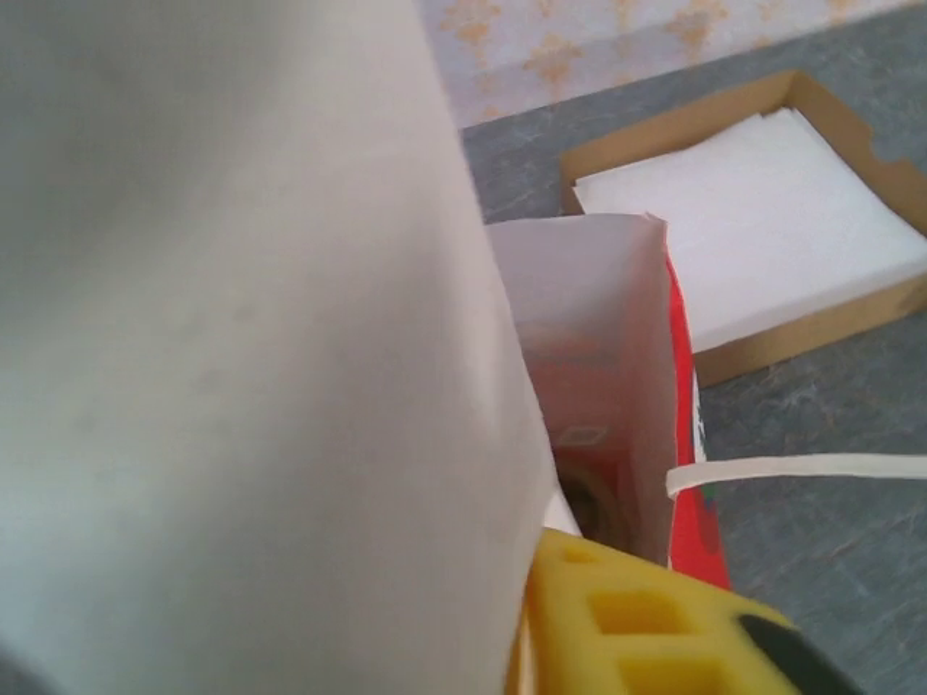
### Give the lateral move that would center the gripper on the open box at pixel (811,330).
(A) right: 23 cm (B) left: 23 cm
A

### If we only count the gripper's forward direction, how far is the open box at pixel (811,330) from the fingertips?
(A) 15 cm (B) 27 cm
B

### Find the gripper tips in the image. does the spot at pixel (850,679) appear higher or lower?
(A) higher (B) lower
B

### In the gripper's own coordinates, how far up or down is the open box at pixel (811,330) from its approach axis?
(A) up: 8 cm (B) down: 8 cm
B

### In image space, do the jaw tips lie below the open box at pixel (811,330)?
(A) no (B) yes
B

